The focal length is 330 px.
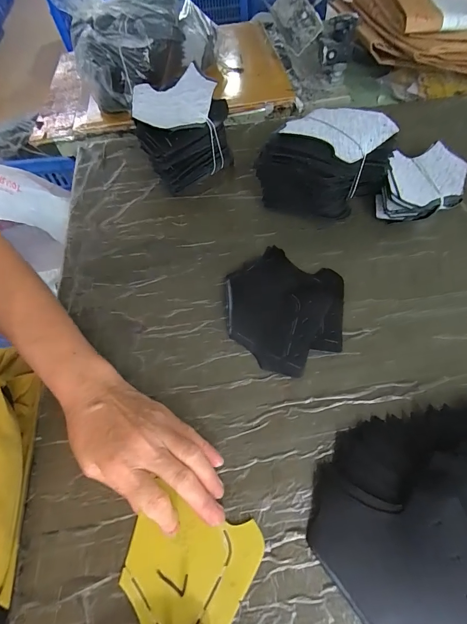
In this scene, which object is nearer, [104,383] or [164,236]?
[104,383]

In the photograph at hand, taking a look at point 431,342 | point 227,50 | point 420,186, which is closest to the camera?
point 431,342

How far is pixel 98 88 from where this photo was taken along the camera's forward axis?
0.507 metres

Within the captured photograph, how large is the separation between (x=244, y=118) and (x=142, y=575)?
640 millimetres

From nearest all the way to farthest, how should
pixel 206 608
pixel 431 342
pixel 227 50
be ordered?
pixel 206 608 → pixel 431 342 → pixel 227 50

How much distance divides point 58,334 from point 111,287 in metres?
0.109

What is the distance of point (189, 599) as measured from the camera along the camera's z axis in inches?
10.45

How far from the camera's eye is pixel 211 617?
26.0 centimetres

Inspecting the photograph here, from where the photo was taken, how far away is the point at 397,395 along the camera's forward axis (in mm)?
329

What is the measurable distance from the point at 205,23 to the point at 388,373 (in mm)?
682

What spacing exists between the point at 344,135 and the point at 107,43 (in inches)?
16.09

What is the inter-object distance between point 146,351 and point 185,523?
16.1 centimetres

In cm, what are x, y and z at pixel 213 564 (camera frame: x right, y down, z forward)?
(-1.5, 19.6, 27.4)

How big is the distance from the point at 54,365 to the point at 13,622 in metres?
0.182

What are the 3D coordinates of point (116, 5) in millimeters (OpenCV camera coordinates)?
(-183, -476, 494)

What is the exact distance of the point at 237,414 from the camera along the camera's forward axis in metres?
0.330

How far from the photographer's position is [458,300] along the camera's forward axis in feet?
1.225

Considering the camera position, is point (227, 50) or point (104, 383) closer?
point (104, 383)

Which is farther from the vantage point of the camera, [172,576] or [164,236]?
[164,236]

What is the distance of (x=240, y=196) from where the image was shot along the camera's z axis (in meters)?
0.466

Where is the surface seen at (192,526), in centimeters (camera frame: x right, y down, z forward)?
(-3.3, 17.4, 28.5)

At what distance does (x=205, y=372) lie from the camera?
35.0 cm

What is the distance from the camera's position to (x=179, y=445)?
0.280 meters
